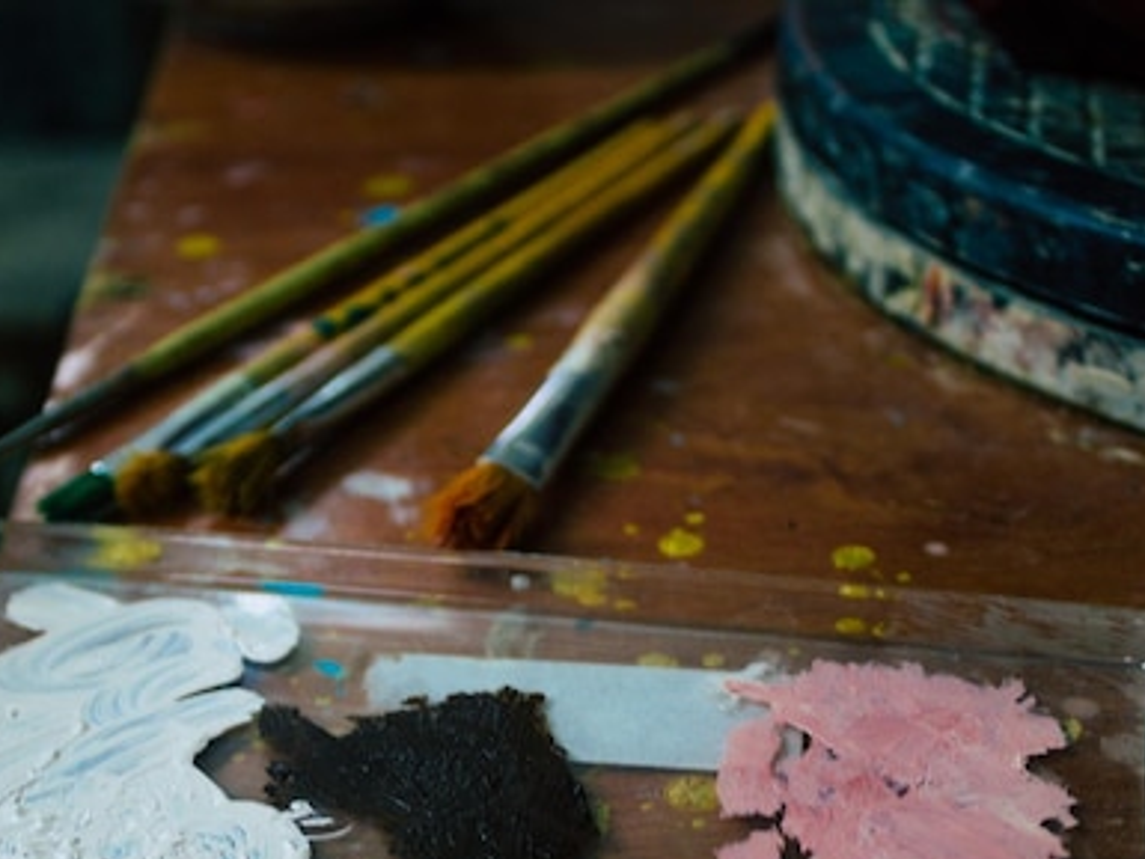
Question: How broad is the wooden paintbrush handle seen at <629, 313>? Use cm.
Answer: 1.4 cm.

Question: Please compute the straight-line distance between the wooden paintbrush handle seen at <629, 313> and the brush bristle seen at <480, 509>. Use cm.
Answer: 10.0 cm.

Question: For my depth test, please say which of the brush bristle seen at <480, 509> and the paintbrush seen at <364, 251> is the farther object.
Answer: The paintbrush.

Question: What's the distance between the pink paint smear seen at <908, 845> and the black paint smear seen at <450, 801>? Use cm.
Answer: 8.4 cm.

